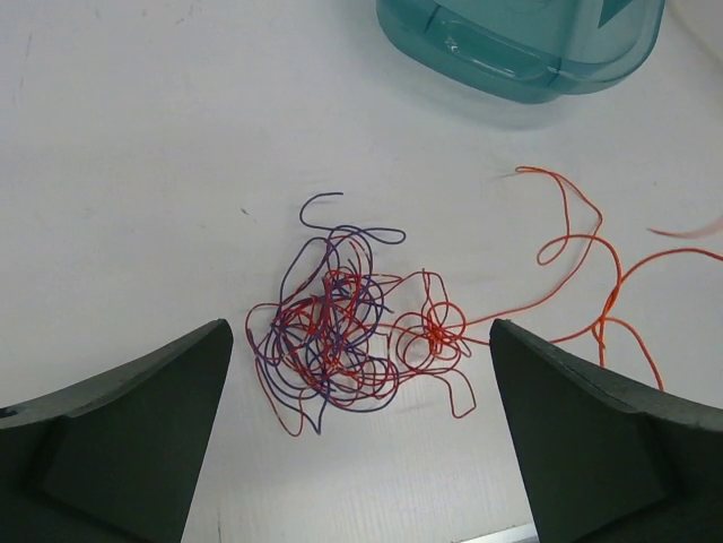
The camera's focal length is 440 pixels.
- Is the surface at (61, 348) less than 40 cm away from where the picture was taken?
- Yes.
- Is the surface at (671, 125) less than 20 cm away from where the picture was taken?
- No.
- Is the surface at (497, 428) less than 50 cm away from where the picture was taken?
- Yes.
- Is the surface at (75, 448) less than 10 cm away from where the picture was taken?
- Yes.
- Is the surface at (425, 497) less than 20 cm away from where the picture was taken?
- No.
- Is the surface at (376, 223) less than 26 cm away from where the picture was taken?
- No.
